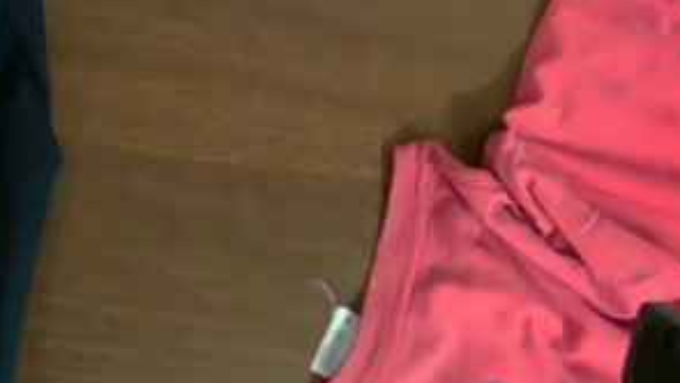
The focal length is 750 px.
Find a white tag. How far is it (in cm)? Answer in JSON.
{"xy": [342, 331], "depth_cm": 35.2}
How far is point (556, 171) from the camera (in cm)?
38.3
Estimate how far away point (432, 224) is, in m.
0.369
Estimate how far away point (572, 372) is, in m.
0.372
